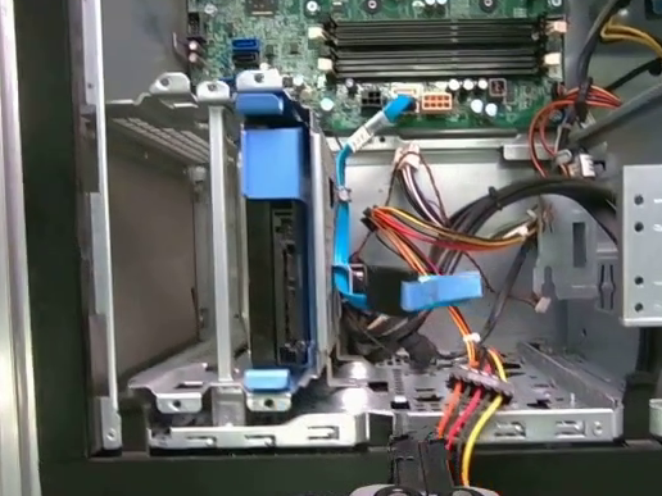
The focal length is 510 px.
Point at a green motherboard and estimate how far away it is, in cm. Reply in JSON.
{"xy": [356, 31], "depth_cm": 32.0}
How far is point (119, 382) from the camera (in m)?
0.197
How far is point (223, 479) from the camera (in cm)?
18.2
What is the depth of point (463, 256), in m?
0.338
